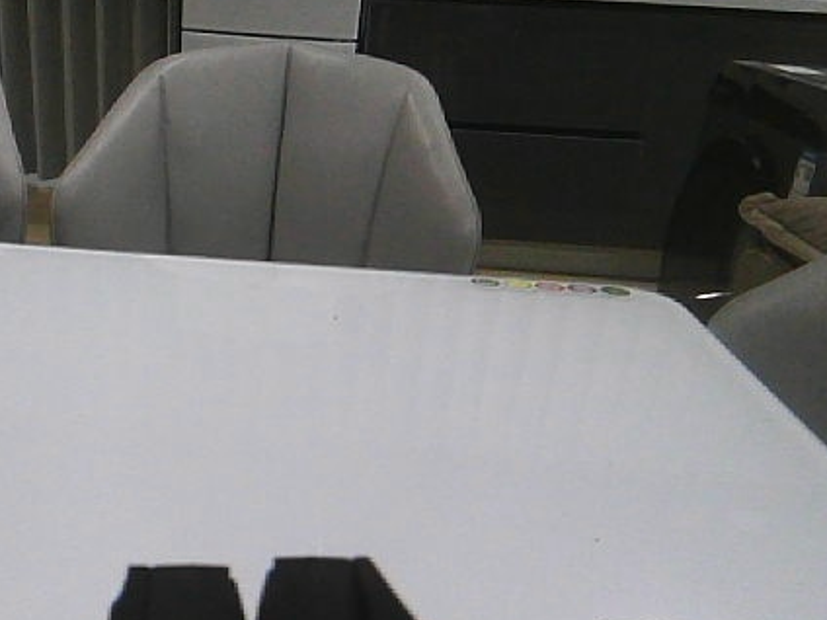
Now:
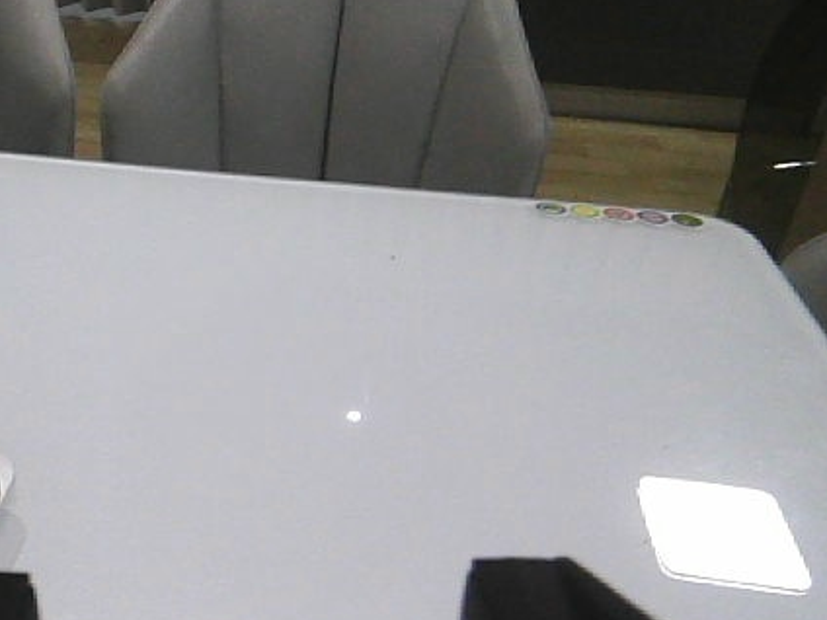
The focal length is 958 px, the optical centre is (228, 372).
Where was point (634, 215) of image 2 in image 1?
[565, 287]
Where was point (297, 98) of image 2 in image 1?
[242, 207]
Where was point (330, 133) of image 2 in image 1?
[274, 238]
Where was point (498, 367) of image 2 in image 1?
[442, 403]
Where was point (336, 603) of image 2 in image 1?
hidden
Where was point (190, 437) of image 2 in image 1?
[133, 461]
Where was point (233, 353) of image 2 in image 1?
[178, 393]
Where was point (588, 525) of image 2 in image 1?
[539, 529]
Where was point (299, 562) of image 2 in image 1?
[245, 564]
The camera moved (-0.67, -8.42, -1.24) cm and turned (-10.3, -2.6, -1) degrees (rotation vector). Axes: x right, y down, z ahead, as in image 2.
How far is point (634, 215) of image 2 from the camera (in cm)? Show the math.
Same point in image 1: (565, 287)
Lens distortion: small
Without the rotation = (565, 287) rotated by (10.3, 2.6, 1) degrees = (630, 112)
Parallax in y = 112 - 215 = -103 px
Pixels from centre = 112 - 372 = -260 px
Depth = (focal length * move down - pixels from centre * move ahead) / parallax = (958 * (-8.42) - (-260) * (-1.24)) / (-103) = (-8066.36 - 322.4) / (-103) = -8388.76 / (-103) = 81.4 cm
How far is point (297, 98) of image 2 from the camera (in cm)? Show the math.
Same point in image 1: (242, 207)
Lens distortion: small
Without the rotation = (242, 207) rotated by (10.3, 2.6, 1) degrees = (292, 22)
Parallax in y = 22 - 98 = -76 px
Pixels from centre = 22 - 372 = -350 px
Depth = (focal length * move down - pixels from centre * move ahead) / parallax = (958 * (-8.42) - (-350) * (-1.24)) / (-76) = (-8066.36 - 434) / (-76) = -8500.36 / (-76) = 111.8 cm
